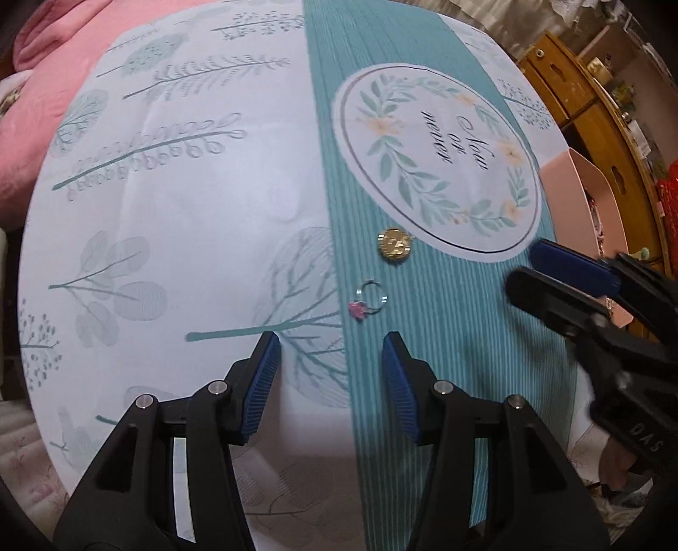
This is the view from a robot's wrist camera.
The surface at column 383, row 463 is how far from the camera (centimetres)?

12 centimetres

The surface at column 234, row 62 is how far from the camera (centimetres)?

17 centimetres

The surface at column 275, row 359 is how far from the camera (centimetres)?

11 centimetres

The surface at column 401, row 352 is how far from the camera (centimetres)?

10 centimetres

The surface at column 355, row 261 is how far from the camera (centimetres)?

14 centimetres

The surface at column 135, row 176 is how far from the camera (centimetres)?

13 centimetres

